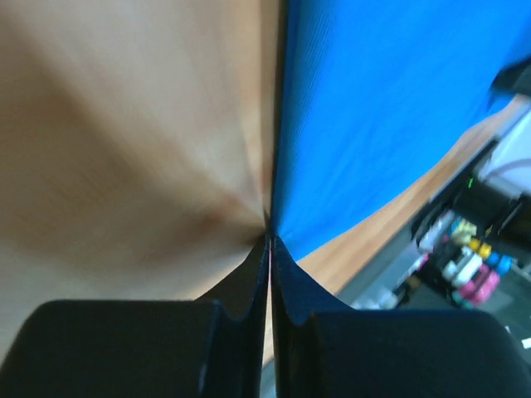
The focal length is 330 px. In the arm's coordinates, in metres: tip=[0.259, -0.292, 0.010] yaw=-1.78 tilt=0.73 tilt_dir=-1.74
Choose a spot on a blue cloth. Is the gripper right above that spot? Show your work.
Blue cloth: at (387, 78)
Going straight down, the gripper lands at: (265, 242)
Gap right in the image ≈ 0.063 m
Gap up in the image ≈ 0.061 m
Image right, in the arm's axes = (cos(yaw), sin(yaw)) = (cos(-1.78), sin(-1.78)) = (-0.208, -0.978)
Image up, in the arm's axes = (-sin(yaw), cos(yaw)) = (0.978, -0.208)
Move = gap right * image right + gap up * image up = 0.063 * (-0.208, -0.978) + 0.061 * (0.978, -0.208) = (0.047, -0.074) m
Goal = tip + move = (0.259, -0.292) + (0.047, -0.074) = (0.306, -0.366) m
Distance to move = sqrt(0.047^2 + (-0.074)^2) = 0.088 m
Lined up (within 0.02 m)? 0.088 >= 0.02, so no
